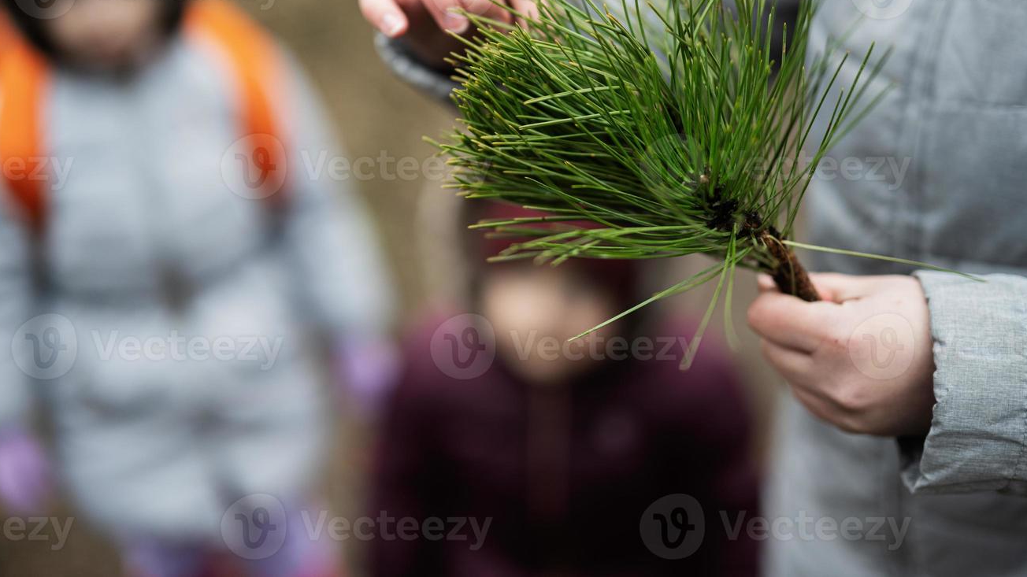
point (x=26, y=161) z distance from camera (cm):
113.3
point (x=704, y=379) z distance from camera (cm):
110.9
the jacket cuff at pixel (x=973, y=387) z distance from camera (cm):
60.0
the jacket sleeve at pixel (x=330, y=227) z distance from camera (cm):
127.6
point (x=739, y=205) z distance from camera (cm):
61.0
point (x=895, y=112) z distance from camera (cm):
67.0
